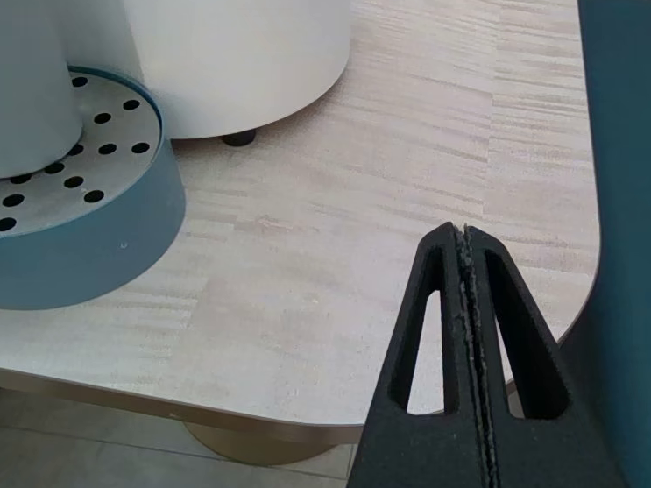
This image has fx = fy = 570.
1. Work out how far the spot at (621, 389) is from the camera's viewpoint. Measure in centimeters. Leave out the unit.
51.2
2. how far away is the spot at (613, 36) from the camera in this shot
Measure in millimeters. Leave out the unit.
903
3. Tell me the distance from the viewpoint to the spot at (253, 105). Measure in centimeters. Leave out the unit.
32.9
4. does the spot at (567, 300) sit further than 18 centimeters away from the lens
yes
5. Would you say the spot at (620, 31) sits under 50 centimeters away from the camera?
no
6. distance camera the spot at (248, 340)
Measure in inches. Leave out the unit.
10.3
